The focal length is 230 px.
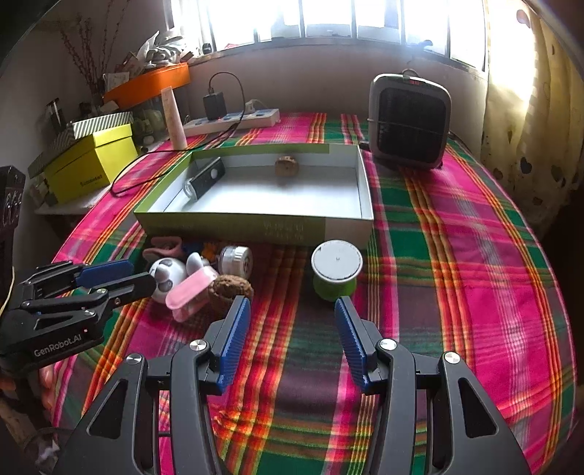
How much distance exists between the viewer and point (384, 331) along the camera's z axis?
13.7cm

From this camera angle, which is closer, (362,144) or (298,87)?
(362,144)

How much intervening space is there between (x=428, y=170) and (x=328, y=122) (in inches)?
9.94

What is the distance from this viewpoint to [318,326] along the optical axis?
14.6 centimetres

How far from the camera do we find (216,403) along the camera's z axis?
0.111 meters

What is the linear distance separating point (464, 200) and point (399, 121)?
13.5cm

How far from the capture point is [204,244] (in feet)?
0.627

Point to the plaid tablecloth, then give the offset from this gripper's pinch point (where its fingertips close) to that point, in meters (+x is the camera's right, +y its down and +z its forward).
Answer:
[456, 255], offset (0.156, -0.026, 0.042)

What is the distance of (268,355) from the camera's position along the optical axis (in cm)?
13.4

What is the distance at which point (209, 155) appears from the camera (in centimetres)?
29.6

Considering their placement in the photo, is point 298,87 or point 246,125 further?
point 298,87

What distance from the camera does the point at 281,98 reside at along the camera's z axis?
544 mm

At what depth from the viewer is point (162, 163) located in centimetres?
37.5

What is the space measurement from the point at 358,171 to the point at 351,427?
24.6 cm

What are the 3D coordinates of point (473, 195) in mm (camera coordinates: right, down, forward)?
(260, -70, 235)

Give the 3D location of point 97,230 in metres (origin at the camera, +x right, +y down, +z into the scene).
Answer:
(-0.299, -0.023, 0.253)

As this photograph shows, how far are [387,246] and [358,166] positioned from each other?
109 mm

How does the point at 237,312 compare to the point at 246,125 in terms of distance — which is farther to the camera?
the point at 246,125
